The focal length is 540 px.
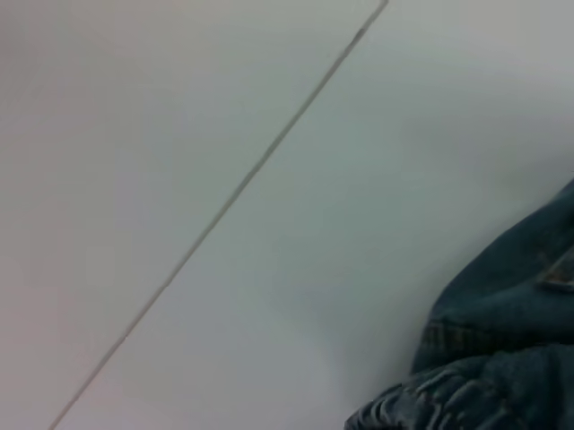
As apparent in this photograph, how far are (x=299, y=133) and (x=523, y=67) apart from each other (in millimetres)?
153

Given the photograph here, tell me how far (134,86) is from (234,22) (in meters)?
0.103

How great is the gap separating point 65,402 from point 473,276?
0.264m

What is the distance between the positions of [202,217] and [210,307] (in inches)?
2.74

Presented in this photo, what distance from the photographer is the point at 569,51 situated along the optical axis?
0.351m

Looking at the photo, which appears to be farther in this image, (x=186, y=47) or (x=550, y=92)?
(x=186, y=47)

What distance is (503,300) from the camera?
27.7cm

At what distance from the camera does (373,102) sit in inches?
15.12

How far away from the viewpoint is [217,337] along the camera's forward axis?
13.36 inches

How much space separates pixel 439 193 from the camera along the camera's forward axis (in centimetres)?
33.5

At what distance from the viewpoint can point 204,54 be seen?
1.541 ft

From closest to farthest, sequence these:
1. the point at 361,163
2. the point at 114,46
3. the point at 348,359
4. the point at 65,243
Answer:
1. the point at 348,359
2. the point at 361,163
3. the point at 65,243
4. the point at 114,46

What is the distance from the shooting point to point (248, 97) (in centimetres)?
42.8

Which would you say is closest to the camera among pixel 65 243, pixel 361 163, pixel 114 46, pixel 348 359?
pixel 348 359

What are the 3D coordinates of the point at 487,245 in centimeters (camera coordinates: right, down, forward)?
(11.6, 1.5, 31.0)

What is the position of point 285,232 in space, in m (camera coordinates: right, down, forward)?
(0.003, 0.010, 0.358)

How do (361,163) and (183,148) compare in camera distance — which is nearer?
(361,163)

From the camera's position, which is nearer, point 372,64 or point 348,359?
point 348,359

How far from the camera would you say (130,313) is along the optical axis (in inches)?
14.54

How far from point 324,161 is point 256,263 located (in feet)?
0.279

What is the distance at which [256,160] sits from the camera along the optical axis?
395 millimetres

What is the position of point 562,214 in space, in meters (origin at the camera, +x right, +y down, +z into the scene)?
(0.147, -0.002, 0.288)

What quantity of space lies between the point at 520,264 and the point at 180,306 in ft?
0.677
